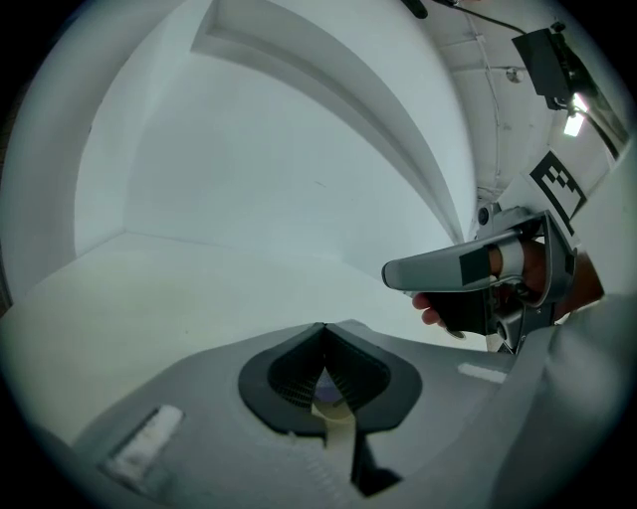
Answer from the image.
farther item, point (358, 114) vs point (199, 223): point (358, 114)
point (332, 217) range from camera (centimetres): 60.2
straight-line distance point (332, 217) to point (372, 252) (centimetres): 36.0
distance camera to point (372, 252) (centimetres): 82.3
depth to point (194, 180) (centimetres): 31.3
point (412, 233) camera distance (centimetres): 105.3
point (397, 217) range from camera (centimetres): 87.2
